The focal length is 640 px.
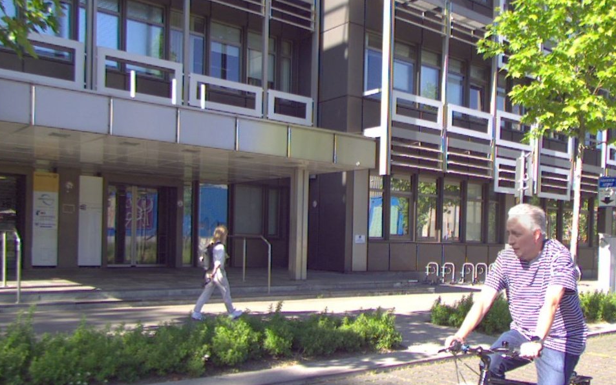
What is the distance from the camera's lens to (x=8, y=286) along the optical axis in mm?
11297

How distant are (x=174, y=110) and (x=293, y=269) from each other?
4.85m

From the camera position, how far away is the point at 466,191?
22.1 metres

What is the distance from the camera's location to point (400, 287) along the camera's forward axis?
52.2 ft

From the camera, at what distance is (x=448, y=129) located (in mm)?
21456

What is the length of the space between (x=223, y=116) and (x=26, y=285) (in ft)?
15.3

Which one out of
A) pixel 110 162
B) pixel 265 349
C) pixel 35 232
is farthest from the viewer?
pixel 110 162

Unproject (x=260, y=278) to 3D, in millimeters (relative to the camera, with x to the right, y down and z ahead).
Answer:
(-1103, 1902, 14605)

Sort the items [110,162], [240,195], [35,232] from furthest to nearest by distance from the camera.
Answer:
[240,195], [110,162], [35,232]

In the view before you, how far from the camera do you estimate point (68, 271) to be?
14716mm

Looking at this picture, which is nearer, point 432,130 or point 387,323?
point 387,323

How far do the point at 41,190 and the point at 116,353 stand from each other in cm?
1121

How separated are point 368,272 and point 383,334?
1015 cm

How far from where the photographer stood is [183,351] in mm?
6773

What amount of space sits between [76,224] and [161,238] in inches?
111

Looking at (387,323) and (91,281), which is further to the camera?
(91,281)

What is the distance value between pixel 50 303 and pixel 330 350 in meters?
5.39

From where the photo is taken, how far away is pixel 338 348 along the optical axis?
8416mm

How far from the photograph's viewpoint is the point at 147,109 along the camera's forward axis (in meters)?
11.6

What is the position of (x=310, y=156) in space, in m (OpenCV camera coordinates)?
(0.05, -0.72, 13.82)

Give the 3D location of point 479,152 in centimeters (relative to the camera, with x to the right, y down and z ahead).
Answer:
(568, -126, 2129)

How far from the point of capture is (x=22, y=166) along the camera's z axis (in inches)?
633

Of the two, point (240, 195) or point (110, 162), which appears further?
point (240, 195)
